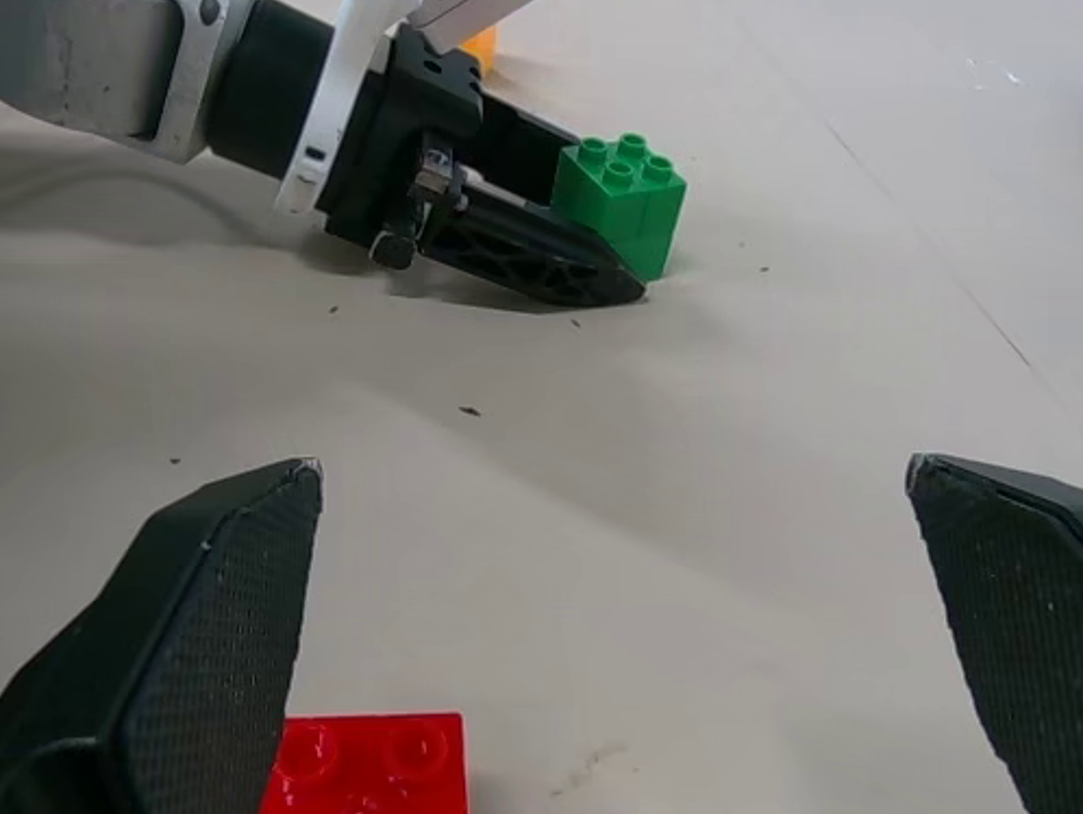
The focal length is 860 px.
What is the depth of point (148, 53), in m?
0.221
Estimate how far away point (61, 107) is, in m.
0.223
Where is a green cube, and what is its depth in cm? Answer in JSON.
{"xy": [620, 190], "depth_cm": 26.4}
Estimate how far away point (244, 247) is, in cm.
26.5
